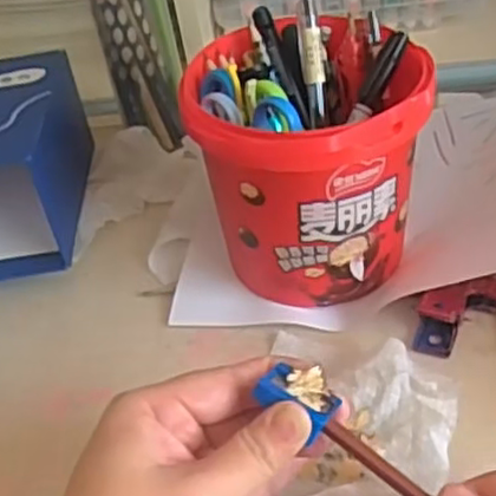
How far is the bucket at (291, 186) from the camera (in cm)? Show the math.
Edges: (323, 16), (321, 307)
Actual span ≈ 16.6 cm
Apparent span = √((323 - 321)² + (307 - 16)²) = 291 px
Focal length ≈ 790 px
Distance = focal length · actual span / apparent span = 790 · 16.6 / 291 = 45.1 cm
